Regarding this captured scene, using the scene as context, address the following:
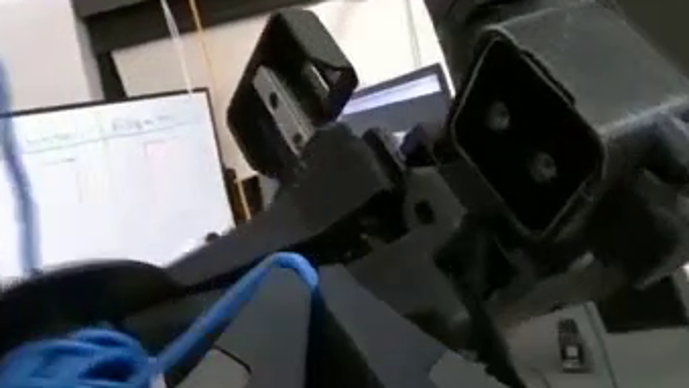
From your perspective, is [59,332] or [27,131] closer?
[59,332]

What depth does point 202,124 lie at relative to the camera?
123.91 inches

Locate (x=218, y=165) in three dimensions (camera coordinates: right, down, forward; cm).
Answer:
(-62.8, -14.0, 318.4)

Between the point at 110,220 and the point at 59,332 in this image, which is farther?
the point at 110,220

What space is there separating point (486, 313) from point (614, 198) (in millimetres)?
45

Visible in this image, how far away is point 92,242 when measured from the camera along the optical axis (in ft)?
8.80

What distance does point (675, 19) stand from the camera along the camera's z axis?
3.06m

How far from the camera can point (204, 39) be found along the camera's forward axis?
3265mm

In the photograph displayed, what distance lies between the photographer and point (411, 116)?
1029mm

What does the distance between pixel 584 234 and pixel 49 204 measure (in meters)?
2.69

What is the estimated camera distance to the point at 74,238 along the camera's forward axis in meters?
2.62

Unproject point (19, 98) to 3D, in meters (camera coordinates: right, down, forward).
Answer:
(-1.533, -0.450, 2.897)

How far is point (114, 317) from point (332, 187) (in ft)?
0.24

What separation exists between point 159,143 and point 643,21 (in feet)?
7.29

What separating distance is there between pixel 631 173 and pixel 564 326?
1080 millimetres

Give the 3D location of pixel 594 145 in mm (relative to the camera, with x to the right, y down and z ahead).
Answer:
(58, -12, 165)

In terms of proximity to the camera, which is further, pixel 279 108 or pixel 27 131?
pixel 27 131

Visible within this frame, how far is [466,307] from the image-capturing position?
0.568 ft

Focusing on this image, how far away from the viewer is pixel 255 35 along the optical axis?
3253mm

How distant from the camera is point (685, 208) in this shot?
0.17 m

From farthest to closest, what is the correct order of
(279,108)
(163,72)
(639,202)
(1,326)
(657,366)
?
(163,72), (657,366), (279,108), (639,202), (1,326)

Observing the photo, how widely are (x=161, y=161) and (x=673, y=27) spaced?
2341mm

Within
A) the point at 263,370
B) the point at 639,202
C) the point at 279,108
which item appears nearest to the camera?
the point at 263,370
